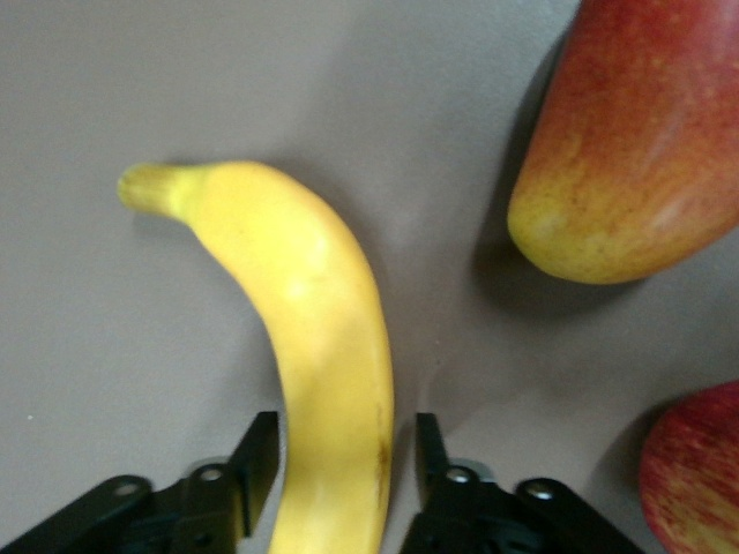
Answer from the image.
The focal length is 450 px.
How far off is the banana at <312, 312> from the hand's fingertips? 6.3 centimeters
